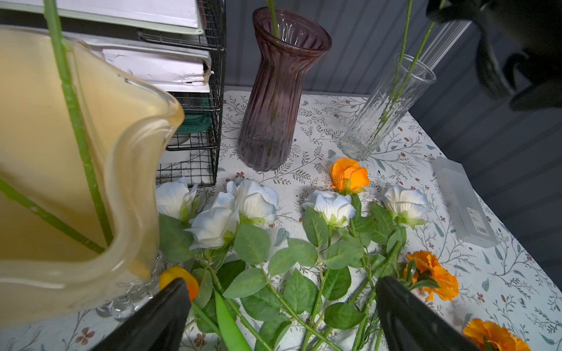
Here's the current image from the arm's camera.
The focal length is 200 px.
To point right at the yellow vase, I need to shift 65 mm left and 37 mm up.
